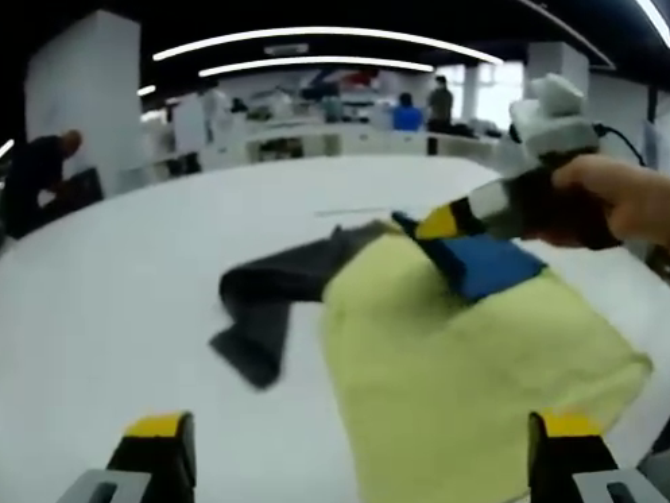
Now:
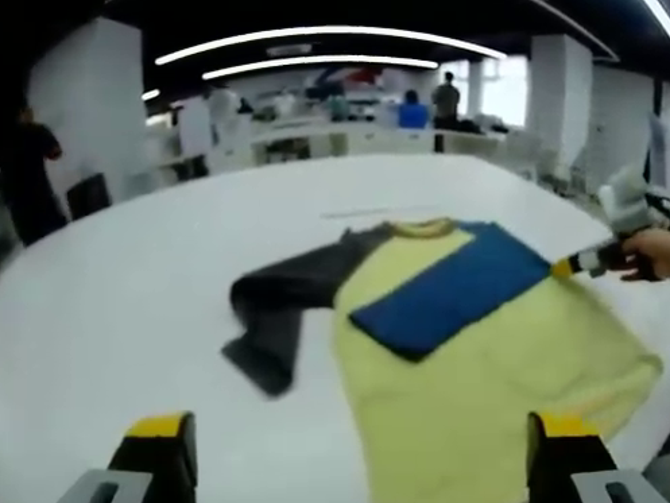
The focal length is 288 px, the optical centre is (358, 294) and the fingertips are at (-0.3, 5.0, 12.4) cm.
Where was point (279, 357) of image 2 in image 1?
[267, 350]
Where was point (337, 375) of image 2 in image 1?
[325, 367]
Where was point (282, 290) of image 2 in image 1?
[272, 283]
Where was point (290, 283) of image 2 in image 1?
[280, 277]
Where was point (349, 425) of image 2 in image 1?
[337, 418]
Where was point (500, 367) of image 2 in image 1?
[489, 363]
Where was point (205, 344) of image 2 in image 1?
[194, 337]
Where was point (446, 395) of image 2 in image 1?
[435, 390]
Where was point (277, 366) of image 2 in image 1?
[264, 358]
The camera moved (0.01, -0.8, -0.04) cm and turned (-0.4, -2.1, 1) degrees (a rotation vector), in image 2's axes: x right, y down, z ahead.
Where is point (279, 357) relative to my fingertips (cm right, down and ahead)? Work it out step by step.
In image 1: (267, 350)
Lens distortion: small
With the camera's turn undone = (267, 350) rotated by (0.4, 2.1, -1) degrees = (280, 349)
Disparity in y = 349 − 357 = -8 px, too small to triangulate
Depth by eye ≈ 25.3 cm
Right of the camera ≈ -7.3 cm
Down from the camera ≈ 5.8 cm
From the fingertips = (right, down, depth) − fingertips = (-7.3, 5.8, 25.3) − (-0.3, 5.0, 12.4) = (-7.0, 0.8, 12.9) cm
Between the fingers? no
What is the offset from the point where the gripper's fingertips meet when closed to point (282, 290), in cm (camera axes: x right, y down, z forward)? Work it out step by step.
In image 1: (272, 283)
Lens distortion: small
With the camera's turn undone = (272, 283) rotated by (0.4, 2.1, -1) degrees = (283, 283)
Disparity in y = 283 − 290 = -7 px, too small to triangulate
Depth by eye ≈ 31.1 cm
Right of the camera ≈ -8.4 cm
Down from the camera ≈ -0.5 cm
From the fingertips = (right, down, depth) − fingertips = (-8.4, -0.5, 31.1) − (-0.3, 5.0, 12.4) = (-8.1, -5.5, 18.7) cm
Between the fingers? no
